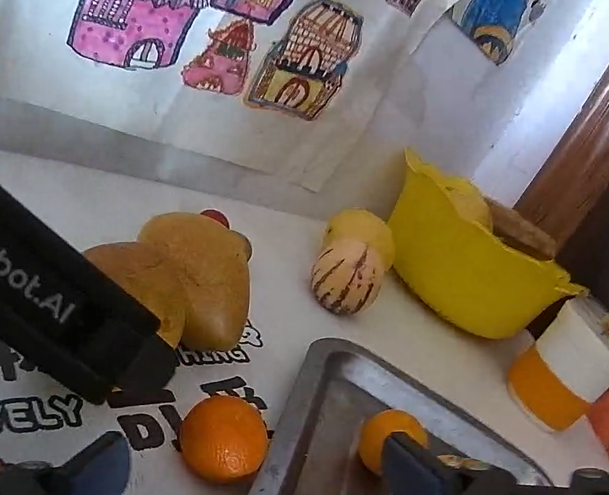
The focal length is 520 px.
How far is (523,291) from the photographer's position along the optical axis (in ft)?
1.370

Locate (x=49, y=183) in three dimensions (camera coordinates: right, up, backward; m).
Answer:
(-0.156, 0.044, -0.294)

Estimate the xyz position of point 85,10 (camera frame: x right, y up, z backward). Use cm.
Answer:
(-12.6, 14.7, -27.1)

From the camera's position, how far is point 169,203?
0.363 metres

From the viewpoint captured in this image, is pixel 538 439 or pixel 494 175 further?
pixel 494 175

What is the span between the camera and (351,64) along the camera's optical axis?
1.362ft

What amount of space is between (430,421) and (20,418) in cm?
23.9

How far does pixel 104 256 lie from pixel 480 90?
18.74 inches

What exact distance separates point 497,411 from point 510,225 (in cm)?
17.6

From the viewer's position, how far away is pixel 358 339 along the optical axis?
354 mm

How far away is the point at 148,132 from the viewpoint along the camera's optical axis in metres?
0.342

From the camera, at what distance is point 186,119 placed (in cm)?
35.4

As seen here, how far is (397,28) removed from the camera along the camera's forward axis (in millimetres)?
418

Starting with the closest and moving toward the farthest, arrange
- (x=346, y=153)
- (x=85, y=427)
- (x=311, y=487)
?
(x=85, y=427) → (x=311, y=487) → (x=346, y=153)

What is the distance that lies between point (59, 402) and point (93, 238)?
123 millimetres

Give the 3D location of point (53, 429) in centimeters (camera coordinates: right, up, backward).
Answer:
(-9.0, -6.3, -16.2)

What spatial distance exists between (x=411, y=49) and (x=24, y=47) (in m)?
0.323

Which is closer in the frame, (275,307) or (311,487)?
(311,487)

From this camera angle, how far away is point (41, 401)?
0.553 ft

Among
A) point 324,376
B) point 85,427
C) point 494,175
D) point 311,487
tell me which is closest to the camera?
point 85,427

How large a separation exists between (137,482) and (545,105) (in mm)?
605

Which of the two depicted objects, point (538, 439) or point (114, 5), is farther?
point (538, 439)

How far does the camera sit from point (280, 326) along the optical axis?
0.311 m
